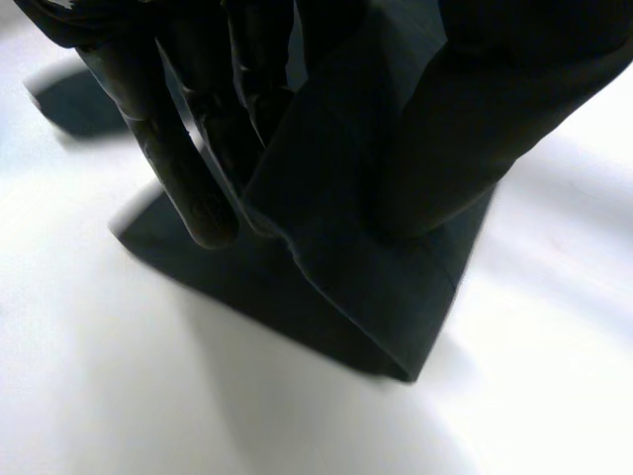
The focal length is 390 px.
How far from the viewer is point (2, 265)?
24.6 centimetres

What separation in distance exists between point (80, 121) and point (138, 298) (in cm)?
23.5

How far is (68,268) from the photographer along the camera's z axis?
23.2cm

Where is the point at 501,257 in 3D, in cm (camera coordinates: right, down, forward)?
(9.2, 0.8, 19.4)

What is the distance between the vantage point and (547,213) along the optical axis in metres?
0.206

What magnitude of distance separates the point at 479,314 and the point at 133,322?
0.170 m

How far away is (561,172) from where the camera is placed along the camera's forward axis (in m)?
0.222

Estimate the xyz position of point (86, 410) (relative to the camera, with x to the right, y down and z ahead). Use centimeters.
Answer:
(-10.3, 7.6, 17.2)

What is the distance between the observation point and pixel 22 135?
365 mm

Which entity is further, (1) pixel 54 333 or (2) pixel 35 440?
(1) pixel 54 333

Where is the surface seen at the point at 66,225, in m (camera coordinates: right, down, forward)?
(-0.169, -0.011, 0.259)

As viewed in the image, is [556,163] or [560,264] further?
[556,163]

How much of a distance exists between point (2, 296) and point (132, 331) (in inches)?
3.93

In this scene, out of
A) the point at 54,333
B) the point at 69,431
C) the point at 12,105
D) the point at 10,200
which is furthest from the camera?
the point at 12,105

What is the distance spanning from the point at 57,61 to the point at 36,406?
471mm

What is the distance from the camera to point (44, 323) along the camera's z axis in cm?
20.9

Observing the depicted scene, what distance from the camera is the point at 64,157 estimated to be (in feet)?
1.041

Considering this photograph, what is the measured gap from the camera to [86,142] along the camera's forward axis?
1.061 ft

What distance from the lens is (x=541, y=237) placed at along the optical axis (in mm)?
198

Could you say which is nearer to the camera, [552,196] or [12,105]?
[552,196]

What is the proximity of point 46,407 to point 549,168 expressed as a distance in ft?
0.947

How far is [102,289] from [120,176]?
103mm

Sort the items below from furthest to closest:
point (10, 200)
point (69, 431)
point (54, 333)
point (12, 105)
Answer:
1. point (12, 105)
2. point (10, 200)
3. point (54, 333)
4. point (69, 431)
